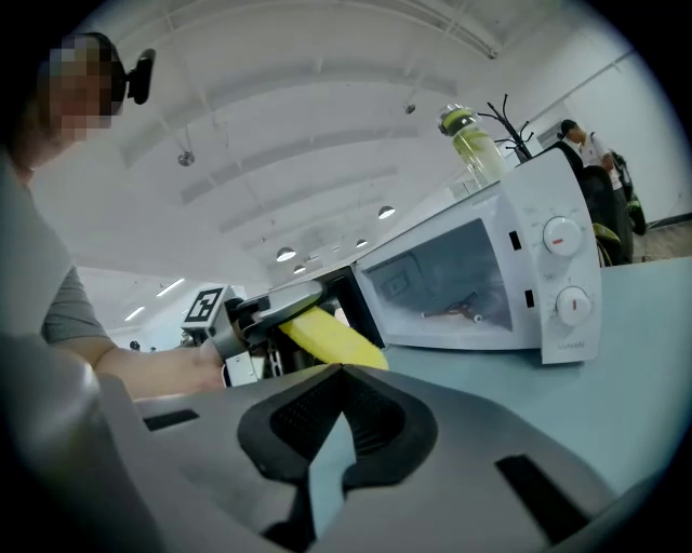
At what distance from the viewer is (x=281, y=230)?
4.90 metres

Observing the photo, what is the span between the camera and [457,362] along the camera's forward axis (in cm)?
24.3

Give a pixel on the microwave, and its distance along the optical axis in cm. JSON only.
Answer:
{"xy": [477, 270], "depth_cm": 38.1}

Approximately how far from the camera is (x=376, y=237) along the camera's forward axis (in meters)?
7.37

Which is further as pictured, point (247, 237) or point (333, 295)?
point (247, 237)

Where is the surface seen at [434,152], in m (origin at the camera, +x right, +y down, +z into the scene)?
(2.266, -3.351, 3.301)

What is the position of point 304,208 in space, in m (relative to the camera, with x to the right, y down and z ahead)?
(-1.252, -2.136, 4.496)

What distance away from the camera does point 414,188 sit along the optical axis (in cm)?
450.8

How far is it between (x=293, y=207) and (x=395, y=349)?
15.556 ft

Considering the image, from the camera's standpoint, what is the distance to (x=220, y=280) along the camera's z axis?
4190mm

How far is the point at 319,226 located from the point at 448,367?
5.91m

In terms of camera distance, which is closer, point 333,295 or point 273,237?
point 333,295

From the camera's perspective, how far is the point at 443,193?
3857 millimetres

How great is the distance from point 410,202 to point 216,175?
5339 mm

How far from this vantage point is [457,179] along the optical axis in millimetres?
3366

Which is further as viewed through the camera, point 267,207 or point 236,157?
point 267,207

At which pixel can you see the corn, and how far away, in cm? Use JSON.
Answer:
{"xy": [330, 337], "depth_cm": 17.0}

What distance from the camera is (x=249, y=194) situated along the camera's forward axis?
120.73 inches

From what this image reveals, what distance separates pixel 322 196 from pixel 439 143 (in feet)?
11.21
